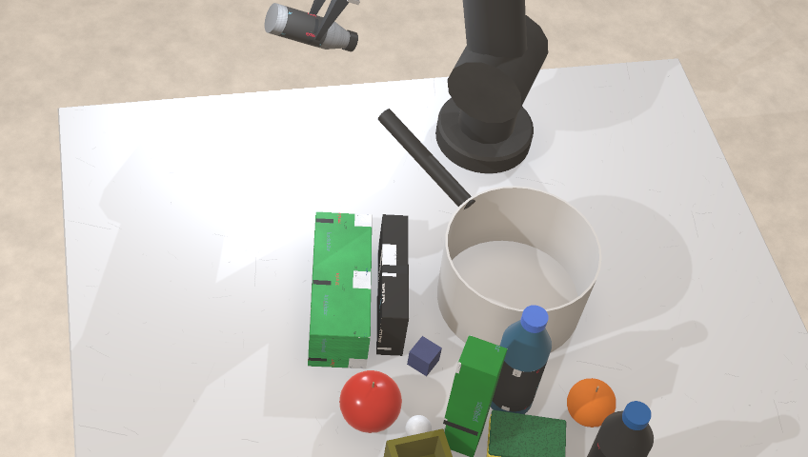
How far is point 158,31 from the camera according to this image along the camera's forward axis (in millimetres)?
3066

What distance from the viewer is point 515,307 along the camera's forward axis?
164.0cm

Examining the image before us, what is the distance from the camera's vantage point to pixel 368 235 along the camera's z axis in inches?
63.07

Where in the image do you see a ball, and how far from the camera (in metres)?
(417, 425), 1.486 metres

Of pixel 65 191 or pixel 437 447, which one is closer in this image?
pixel 437 447

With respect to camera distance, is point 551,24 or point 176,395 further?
point 551,24

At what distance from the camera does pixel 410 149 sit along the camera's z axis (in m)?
1.629

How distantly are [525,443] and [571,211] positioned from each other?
1.035 feet

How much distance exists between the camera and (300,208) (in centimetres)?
171.3

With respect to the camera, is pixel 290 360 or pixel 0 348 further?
pixel 0 348

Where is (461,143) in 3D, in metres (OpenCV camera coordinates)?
(0.083, -0.122, 1.770)

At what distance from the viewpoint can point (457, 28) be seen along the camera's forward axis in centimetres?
317.9

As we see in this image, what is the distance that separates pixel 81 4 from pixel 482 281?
1820 mm

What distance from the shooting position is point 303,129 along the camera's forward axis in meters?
1.805

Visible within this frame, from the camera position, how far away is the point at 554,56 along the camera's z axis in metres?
3.148

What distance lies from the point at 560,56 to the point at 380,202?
1534mm

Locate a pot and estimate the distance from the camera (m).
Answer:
(508,253), 1.694 m

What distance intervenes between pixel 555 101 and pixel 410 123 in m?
0.232

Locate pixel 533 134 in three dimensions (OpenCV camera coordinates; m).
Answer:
(0.188, -0.137, 1.799)
